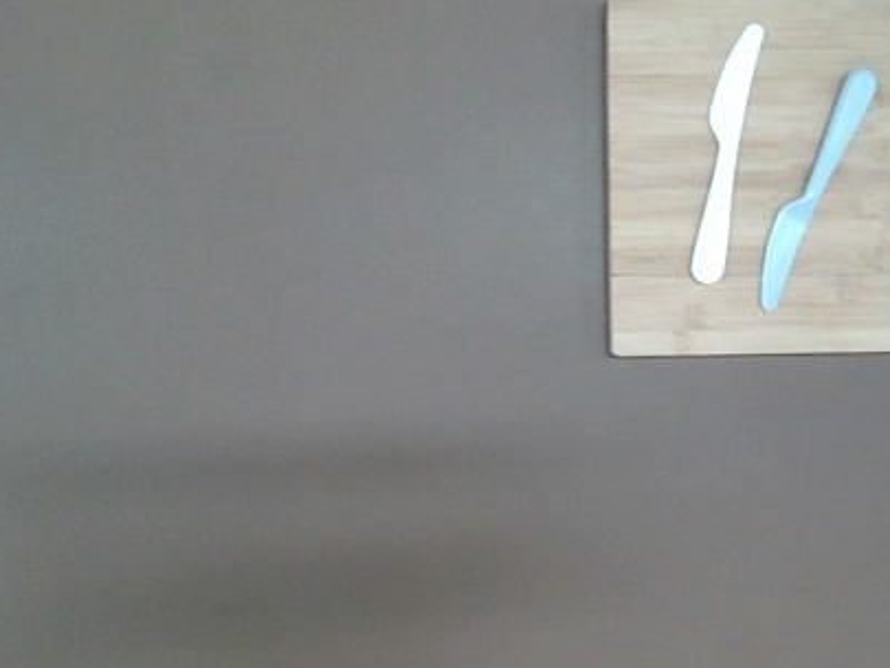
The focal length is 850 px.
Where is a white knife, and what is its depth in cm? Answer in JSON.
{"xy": [735, 82], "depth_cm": 56.5}
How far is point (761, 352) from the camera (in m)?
0.594
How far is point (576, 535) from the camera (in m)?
0.614
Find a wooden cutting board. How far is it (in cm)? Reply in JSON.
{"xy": [882, 280], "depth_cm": 59.1}
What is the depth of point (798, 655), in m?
0.637
